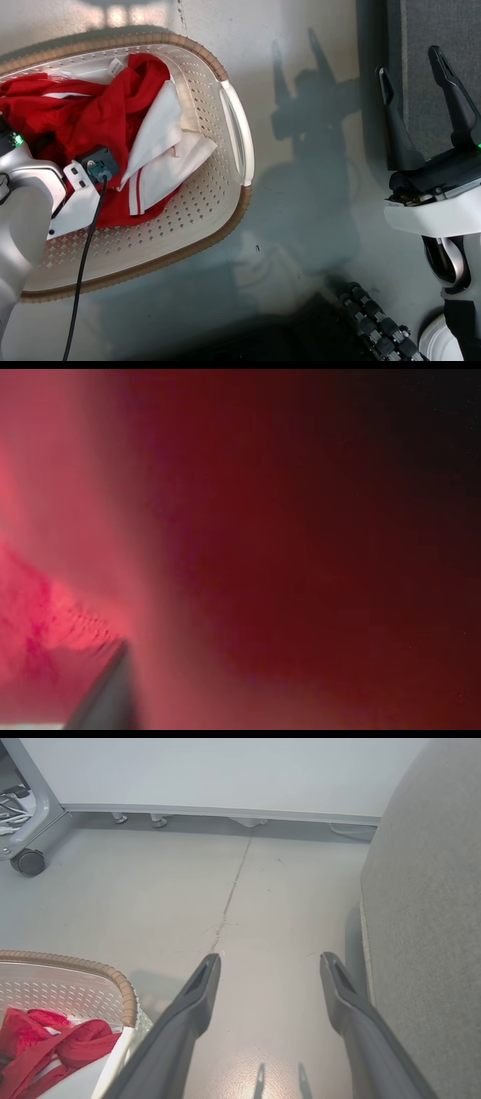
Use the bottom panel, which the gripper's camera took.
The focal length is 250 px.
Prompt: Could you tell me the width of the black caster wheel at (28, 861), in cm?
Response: That'd be about 6.1cm.

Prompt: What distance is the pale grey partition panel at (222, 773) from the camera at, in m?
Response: It's roughly 0.496m from the lens.

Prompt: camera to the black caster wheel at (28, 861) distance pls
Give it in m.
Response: The depth is 0.516m.

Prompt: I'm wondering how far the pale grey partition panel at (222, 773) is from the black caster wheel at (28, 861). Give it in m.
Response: I'd say 0.459m.

